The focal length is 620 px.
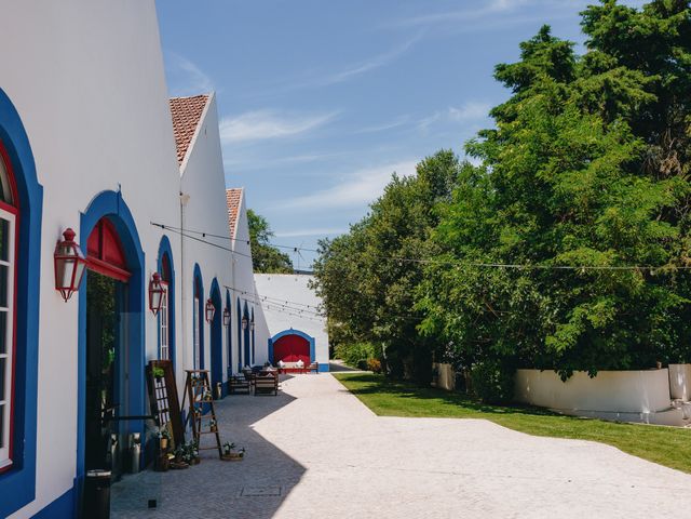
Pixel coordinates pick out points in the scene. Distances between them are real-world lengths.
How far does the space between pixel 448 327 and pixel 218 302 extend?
691cm

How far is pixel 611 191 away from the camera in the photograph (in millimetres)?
16422

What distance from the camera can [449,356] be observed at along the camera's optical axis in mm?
24469

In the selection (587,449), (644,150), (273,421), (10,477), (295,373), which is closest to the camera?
(10,477)

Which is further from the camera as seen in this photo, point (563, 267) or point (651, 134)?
point (651, 134)

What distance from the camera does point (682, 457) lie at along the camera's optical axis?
1007cm

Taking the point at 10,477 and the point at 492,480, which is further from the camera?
the point at 492,480

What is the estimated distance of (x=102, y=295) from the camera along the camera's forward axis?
850 centimetres

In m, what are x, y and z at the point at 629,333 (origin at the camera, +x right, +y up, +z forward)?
(7.33, -1.90, 15.95)

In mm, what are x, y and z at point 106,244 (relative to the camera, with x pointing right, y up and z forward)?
(-3141, 191, 8133)

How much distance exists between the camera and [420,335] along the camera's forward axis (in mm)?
20594

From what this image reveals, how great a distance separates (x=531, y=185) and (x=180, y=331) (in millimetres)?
10502

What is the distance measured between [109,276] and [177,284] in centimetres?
385

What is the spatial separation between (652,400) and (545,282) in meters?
4.41

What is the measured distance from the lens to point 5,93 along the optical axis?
4.82 m

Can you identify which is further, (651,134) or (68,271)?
(651,134)

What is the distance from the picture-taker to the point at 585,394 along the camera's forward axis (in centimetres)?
1684

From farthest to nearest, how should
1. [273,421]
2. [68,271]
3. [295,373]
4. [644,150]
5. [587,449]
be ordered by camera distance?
[295,373], [644,150], [273,421], [587,449], [68,271]

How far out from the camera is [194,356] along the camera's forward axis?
14.3m

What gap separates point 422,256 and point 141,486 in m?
14.5

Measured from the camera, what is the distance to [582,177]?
15766 millimetres

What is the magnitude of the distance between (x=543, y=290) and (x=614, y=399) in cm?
356

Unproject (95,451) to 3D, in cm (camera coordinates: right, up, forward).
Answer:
(-309, -237, 765)
